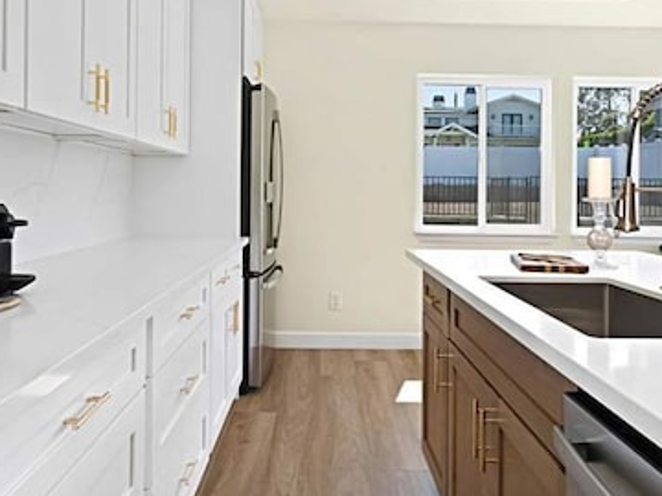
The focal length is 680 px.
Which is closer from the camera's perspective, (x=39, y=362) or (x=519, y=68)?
(x=39, y=362)

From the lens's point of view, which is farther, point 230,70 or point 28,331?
point 230,70

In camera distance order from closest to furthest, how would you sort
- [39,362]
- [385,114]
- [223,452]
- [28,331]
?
[39,362] < [28,331] < [223,452] < [385,114]

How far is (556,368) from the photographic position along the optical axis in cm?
115

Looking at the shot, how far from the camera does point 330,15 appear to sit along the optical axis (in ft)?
16.2

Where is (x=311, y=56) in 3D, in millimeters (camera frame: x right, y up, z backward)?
(-149, 1484, -5147)

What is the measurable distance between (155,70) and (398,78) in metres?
2.72

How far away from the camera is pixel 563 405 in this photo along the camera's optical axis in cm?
118

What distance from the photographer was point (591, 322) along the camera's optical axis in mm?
2167

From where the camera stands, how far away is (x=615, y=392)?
36.0 inches

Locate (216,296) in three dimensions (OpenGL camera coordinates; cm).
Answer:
(-49, -20, -289)

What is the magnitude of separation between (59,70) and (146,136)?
3.12 ft

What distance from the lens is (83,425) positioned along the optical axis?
1.26 metres

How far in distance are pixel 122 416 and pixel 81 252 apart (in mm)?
1383

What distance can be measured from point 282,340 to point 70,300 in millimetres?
3690

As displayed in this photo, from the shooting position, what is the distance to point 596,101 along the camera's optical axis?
17.9 ft

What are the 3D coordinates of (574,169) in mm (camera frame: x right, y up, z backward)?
(1948, 631, -5420)

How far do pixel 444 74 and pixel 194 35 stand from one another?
7.62 ft

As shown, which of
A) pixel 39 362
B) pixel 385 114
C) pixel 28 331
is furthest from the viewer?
pixel 385 114

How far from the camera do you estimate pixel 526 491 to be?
1441mm

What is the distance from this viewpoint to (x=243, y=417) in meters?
3.67

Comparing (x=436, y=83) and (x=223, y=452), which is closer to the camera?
(x=223, y=452)

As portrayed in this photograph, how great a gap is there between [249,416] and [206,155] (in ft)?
4.66
